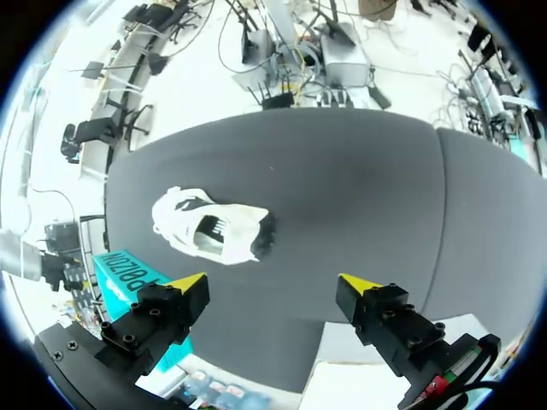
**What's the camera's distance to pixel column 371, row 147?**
24.9 cm

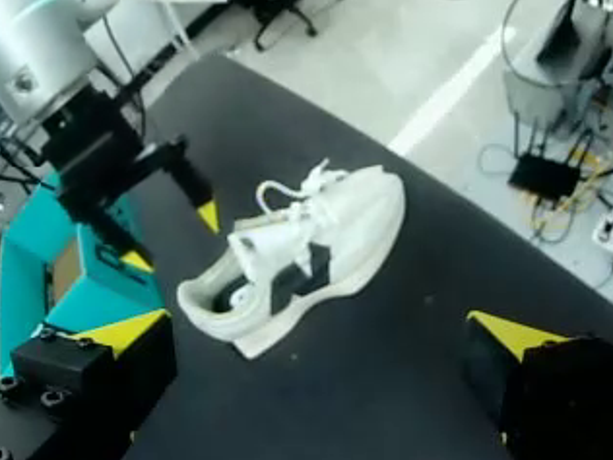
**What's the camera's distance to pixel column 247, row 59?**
245.1 cm

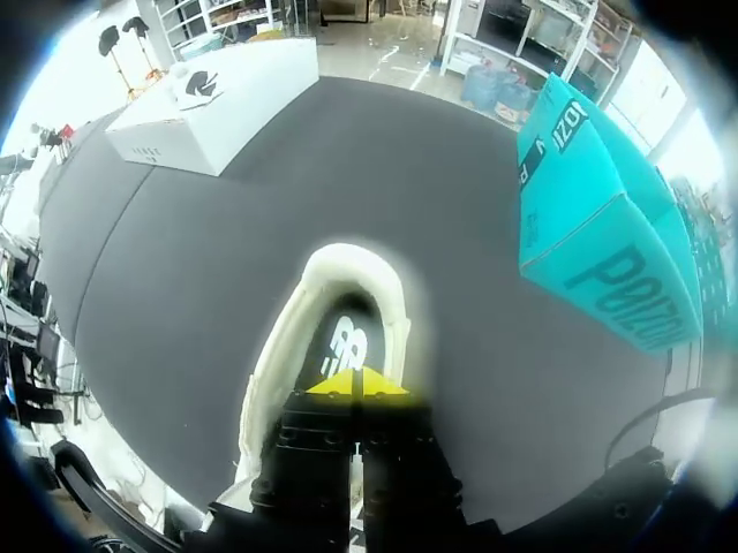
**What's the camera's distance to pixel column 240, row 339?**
20.1 cm

